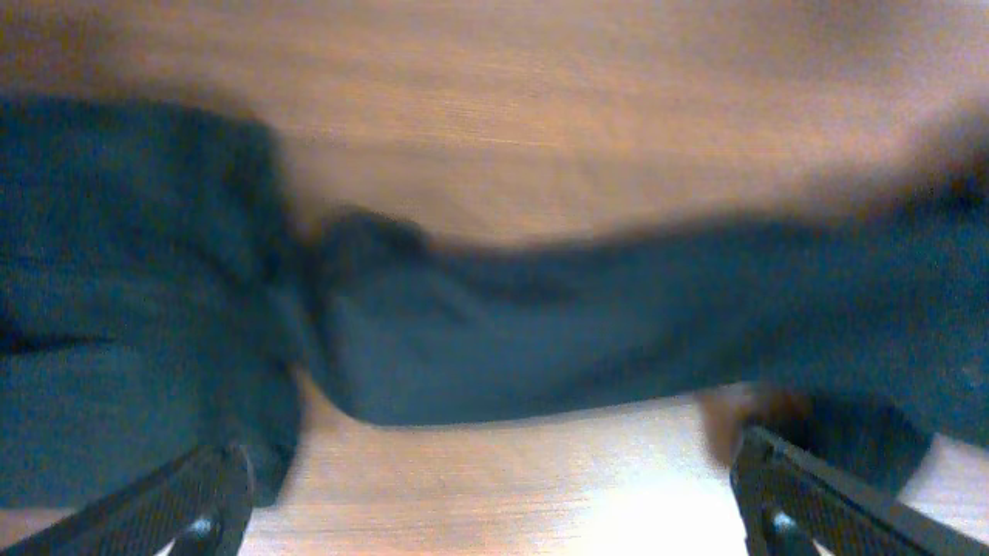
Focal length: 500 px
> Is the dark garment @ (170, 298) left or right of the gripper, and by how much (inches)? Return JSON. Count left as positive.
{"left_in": 6.4}
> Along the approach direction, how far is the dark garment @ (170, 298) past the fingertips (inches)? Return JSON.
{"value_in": 5.9}
